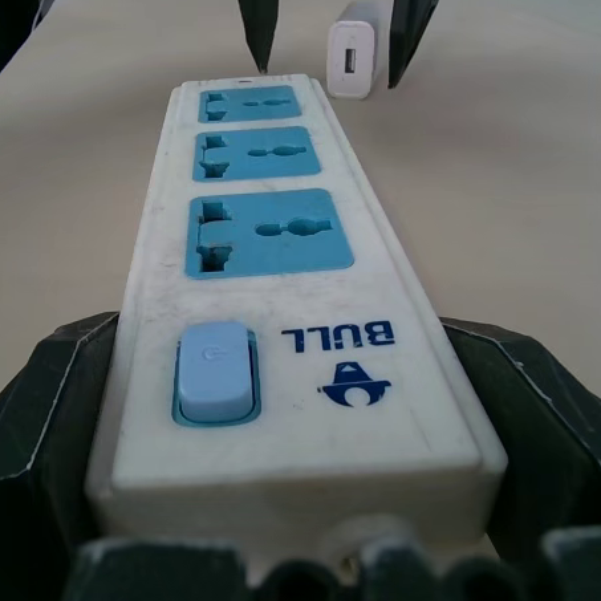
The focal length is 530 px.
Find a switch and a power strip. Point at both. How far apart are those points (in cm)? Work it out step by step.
Switch: at (215, 361), depth ≈ 7.6 cm
Power strip: at (291, 407), depth ≈ 7.3 cm
Offset in the image plane ≈ 1.2 cm
Depth offset = 7.6 - 7.3 = 0.3 cm
Straight-line distance = sqrt(offset in the image plane^2 + depth offset^2) = sqrt(1.2^2 + 0.3^2) = 1.2 cm
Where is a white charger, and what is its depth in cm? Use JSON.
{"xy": [356, 60], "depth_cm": 25.1}
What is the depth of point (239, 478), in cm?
6.6
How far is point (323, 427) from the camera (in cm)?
7.0
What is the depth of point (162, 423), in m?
0.07
